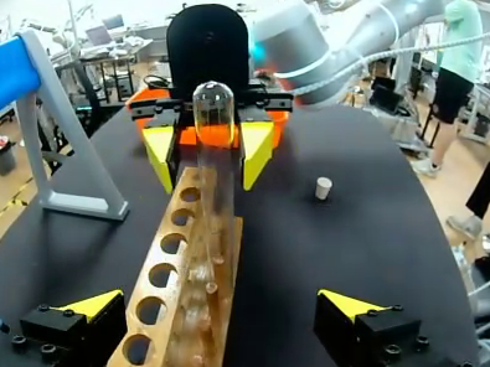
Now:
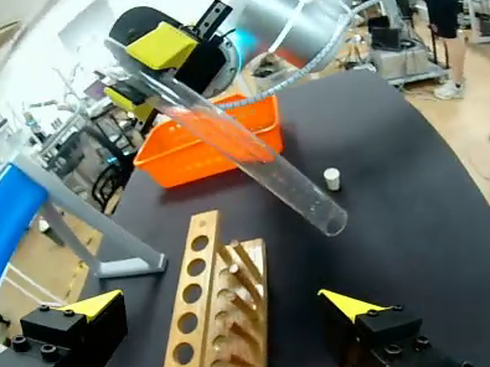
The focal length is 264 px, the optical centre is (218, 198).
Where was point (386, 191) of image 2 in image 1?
[369, 216]
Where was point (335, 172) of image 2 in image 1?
[328, 182]
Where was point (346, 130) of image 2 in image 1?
[341, 154]
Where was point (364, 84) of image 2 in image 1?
[366, 123]
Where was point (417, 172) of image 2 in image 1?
[399, 211]
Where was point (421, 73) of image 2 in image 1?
[404, 142]
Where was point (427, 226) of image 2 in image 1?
[401, 258]
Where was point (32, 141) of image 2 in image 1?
hidden
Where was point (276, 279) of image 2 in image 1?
[248, 262]
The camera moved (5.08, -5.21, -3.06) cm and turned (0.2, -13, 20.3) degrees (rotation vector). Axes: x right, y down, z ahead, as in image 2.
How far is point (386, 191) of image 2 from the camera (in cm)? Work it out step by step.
In image 1: (369, 216)
Lens distortion: too large to triangulate
Depth by eye: about 30.9 cm
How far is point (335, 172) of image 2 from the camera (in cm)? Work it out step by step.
In image 1: (328, 182)
Lens distortion: too large to triangulate
Depth by eye: about 34.4 cm
